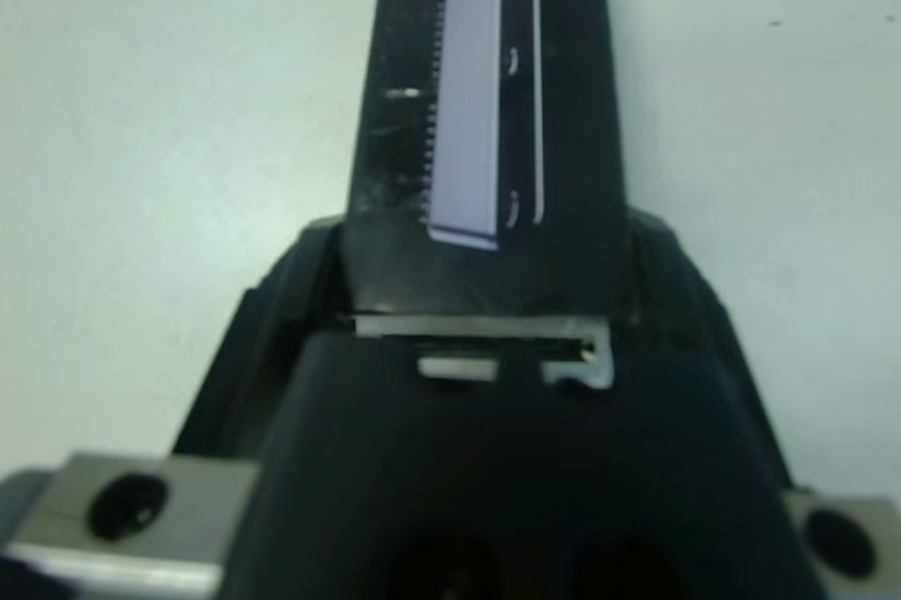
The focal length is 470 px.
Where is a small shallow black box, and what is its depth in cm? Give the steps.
Pixel: (486, 209)
Endpoints: (362, 107), (616, 107)
Apparent size = 616 − 362 = 254 px
True size ≈ 5.6 cm
Distance = focal length × true size ÷ apparent size = 470 × 5.6 ÷ 254 = 10.4 cm
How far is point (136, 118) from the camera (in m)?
0.146
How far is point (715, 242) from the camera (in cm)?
13.1
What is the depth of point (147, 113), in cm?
14.6
